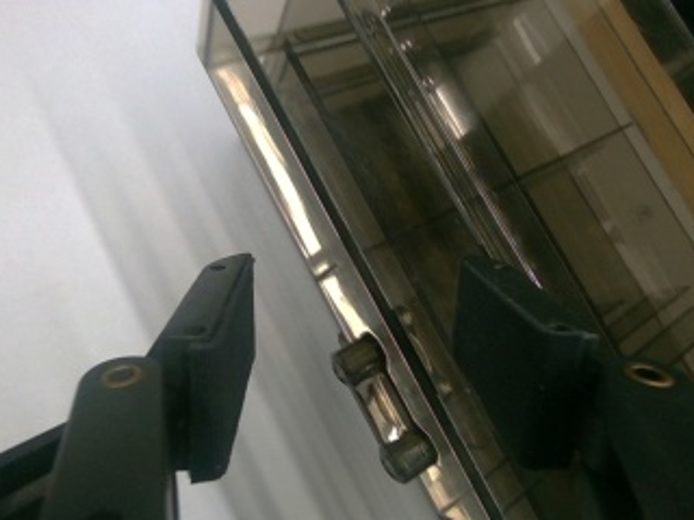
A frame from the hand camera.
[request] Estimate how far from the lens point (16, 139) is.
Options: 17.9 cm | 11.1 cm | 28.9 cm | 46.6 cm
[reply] 17.9 cm
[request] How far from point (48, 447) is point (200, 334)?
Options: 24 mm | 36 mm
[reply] 24 mm
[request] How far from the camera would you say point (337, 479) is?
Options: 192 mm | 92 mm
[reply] 192 mm
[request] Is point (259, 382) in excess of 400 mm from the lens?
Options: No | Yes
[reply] No
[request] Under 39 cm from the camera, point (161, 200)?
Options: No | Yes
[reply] Yes
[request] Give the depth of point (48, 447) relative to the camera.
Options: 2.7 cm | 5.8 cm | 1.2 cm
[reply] 5.8 cm
